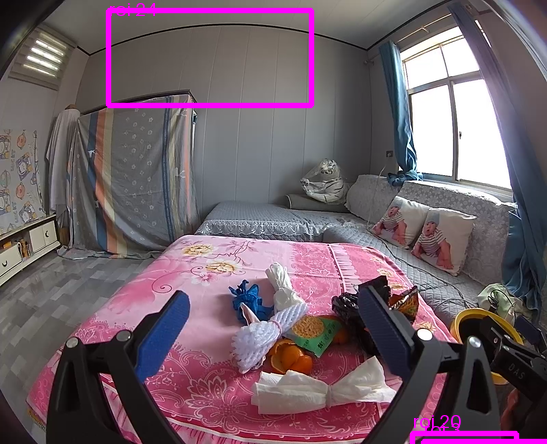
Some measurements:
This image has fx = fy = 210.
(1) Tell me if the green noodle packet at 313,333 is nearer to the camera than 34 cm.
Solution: Yes.
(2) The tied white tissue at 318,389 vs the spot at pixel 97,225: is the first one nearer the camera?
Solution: Yes.
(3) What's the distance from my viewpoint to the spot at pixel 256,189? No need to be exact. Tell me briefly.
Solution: Somewhere near 245 cm.
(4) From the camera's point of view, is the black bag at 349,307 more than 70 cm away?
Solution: No.
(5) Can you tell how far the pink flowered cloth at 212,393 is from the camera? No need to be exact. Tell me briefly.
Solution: It's roughly 19 cm from the lens.
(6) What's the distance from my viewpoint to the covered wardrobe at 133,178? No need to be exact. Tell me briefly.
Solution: Maybe 169 cm.
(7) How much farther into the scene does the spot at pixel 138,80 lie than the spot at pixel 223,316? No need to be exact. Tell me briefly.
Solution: I'd say 143 cm.
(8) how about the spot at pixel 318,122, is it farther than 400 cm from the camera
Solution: No.
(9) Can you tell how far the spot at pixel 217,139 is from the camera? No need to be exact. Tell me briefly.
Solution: Looks like 222 cm.
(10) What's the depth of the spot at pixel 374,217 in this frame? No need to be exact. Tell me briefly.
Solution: Estimated at 183 cm.
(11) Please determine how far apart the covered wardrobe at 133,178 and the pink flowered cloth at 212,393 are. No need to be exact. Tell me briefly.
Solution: ~211 cm
